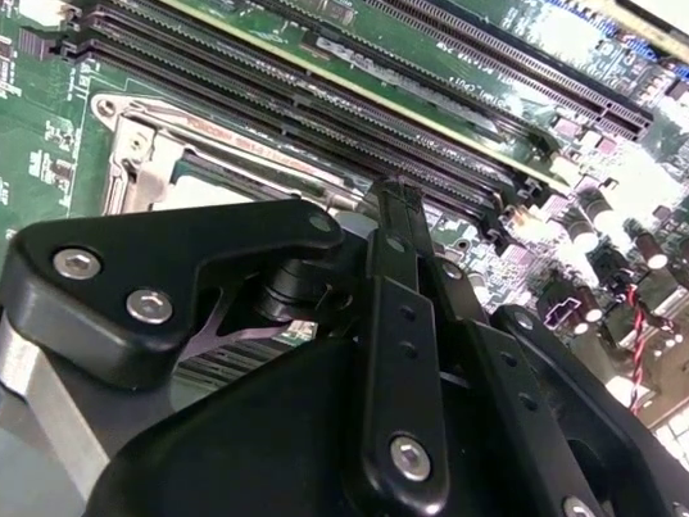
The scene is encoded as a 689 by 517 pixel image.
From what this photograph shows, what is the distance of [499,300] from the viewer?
0.640ft

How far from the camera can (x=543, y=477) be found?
0.070 meters

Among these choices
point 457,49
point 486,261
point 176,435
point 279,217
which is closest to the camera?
point 176,435

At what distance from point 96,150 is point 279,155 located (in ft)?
0.201

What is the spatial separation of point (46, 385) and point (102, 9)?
0.109m

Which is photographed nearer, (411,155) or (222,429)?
(222,429)

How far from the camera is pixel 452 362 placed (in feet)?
0.326

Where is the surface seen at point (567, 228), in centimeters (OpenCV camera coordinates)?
(7.7, -1.0, 17.4)

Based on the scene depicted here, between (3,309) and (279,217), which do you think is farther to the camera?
(279,217)

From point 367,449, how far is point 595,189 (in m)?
0.137

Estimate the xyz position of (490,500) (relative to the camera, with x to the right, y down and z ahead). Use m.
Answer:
(0.021, 0.034, 0.072)

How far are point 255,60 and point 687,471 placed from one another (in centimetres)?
13.9

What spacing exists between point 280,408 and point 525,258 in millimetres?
135

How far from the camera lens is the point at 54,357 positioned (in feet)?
0.235

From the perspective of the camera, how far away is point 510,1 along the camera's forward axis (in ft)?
0.433

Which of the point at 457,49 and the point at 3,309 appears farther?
the point at 457,49

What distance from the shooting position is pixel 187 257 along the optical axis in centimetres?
8.5

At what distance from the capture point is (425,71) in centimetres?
14.4

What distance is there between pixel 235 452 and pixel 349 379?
23 mm

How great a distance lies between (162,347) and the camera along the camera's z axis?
0.070 meters

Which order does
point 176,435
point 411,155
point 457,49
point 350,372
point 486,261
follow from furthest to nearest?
point 486,261
point 411,155
point 457,49
point 350,372
point 176,435

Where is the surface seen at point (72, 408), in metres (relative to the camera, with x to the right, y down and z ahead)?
(-0.036, 0.020, 0.068)

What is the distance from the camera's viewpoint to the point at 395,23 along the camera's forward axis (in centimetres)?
13.7
